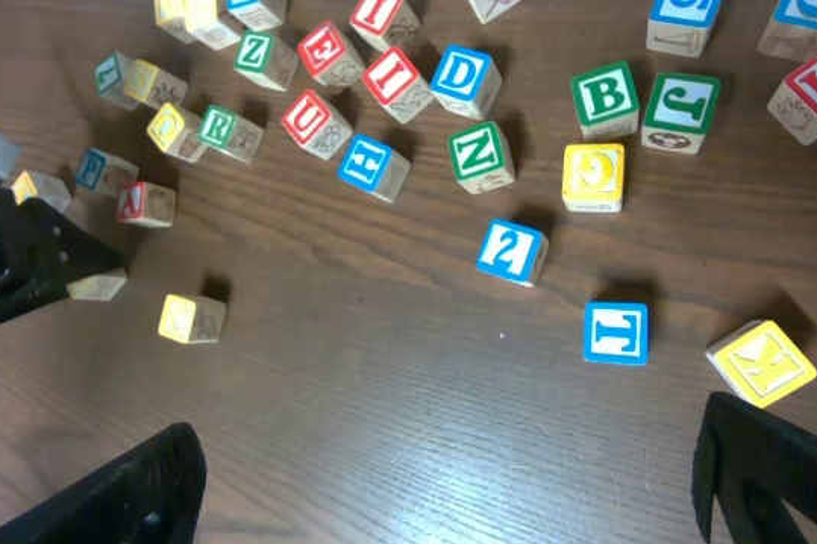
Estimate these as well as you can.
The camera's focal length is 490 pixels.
Input: How far away does the blue-faced cube sit from the point where this was shot, in cm? Format: JSON
Output: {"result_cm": 24.4}
Input: left or right of the gripper, the blue-faced cube? Format: JSON
Output: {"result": "right"}
